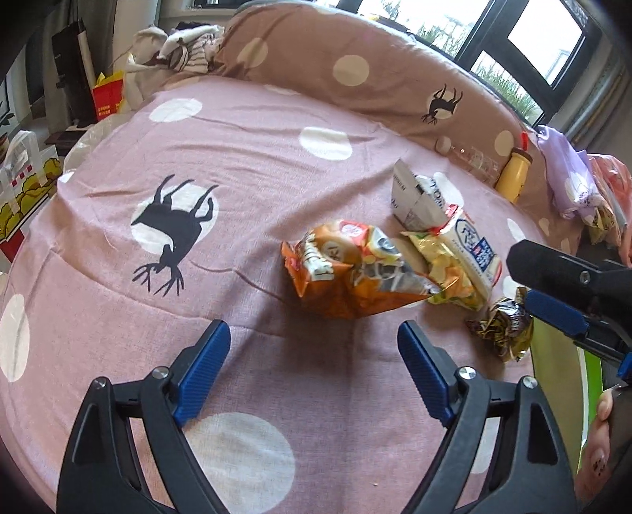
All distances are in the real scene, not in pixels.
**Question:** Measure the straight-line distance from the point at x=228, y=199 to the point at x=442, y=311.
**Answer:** roughly 21.2 cm

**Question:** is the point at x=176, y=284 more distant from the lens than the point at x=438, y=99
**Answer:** no

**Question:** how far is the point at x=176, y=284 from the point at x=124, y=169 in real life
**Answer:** roughly 13.9 cm

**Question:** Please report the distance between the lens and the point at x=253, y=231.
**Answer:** roughly 17.8 cm

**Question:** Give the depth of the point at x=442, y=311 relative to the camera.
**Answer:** roughly 19.8 cm

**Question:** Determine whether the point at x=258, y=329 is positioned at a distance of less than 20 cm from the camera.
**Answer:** yes

